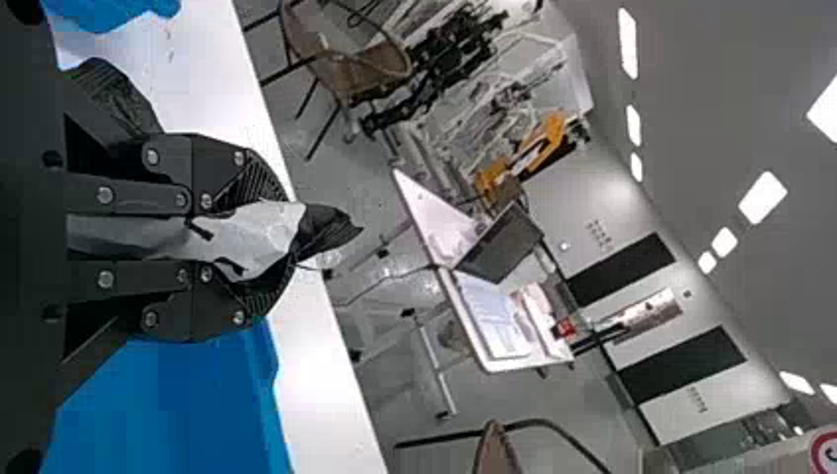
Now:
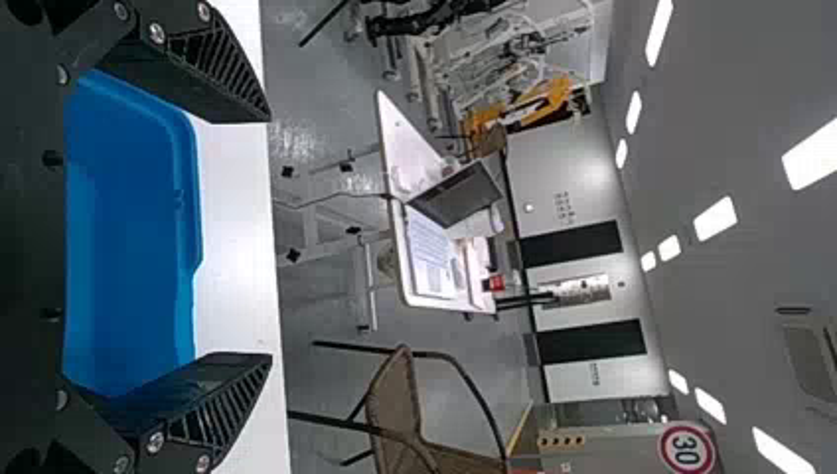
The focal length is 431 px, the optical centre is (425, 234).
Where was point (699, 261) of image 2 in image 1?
[763, 246]
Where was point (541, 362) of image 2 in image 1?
[635, 402]
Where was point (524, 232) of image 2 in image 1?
[568, 271]
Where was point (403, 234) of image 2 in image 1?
[460, 300]
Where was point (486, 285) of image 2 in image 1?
[556, 332]
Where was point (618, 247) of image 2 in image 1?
[670, 258]
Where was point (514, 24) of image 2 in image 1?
[493, 83]
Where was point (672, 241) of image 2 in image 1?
[724, 235]
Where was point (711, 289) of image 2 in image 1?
[789, 270]
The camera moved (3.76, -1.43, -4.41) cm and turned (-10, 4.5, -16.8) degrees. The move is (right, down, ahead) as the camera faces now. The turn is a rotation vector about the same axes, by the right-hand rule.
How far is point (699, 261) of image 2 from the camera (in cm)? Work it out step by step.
Match in image 1: (763, 246)
Lens distortion: small
Without the rotation = (763, 246) rotated by (10, -4.5, 16.8) degrees = (703, 260)
Disparity in x = 703 - 699 = 4 px, too small to triangulate
Depth by eye ≈ 537.2 cm
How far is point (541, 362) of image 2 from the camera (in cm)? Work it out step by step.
Match in image 1: (635, 402)
Lens distortion: small
Without the rotation = (635, 402) rotated by (10, -4.5, 16.8) degrees = (543, 361)
Disparity in x = 543 - 541 = 2 px, too small to triangulate
Depth by eye ≈ 927.6 cm
